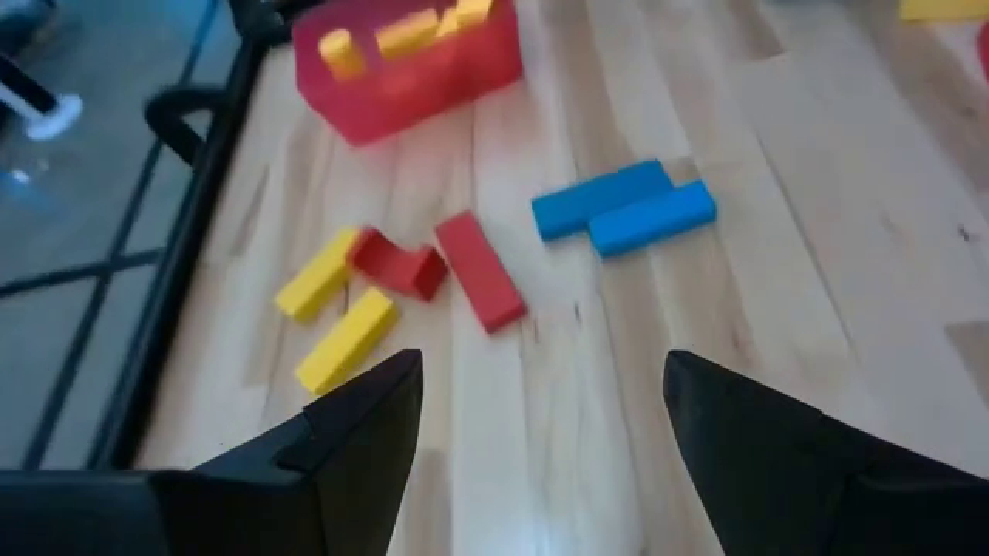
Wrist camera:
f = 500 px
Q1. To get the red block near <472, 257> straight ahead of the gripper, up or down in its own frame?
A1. down

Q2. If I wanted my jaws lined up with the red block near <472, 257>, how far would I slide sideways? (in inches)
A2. left 1.1 in

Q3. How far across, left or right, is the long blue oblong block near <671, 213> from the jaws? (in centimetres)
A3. right 9.6 cm

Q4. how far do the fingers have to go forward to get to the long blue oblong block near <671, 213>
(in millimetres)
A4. 209 mm

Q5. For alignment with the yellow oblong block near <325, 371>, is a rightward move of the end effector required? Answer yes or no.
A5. no

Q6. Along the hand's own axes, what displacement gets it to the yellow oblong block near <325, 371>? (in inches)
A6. left 4.8 in, down 4.1 in and forward 7.1 in

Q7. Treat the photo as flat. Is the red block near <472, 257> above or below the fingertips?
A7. above

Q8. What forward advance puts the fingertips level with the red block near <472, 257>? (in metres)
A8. 0.222 m

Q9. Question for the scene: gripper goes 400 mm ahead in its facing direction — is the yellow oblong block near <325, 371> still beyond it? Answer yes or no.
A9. no

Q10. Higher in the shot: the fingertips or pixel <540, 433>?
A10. the fingertips

